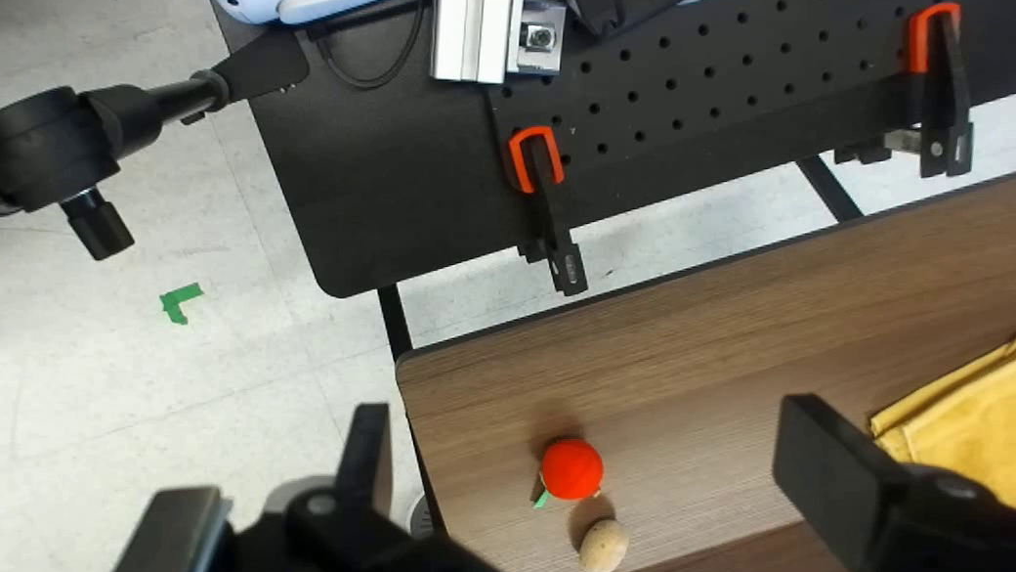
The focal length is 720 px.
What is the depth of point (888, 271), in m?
0.638
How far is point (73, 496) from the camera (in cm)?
139.1
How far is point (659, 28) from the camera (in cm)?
46.1
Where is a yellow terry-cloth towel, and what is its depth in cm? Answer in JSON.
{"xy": [981, 425], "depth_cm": 73.1}
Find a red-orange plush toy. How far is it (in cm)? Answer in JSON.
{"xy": [573, 462], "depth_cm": 62.6}
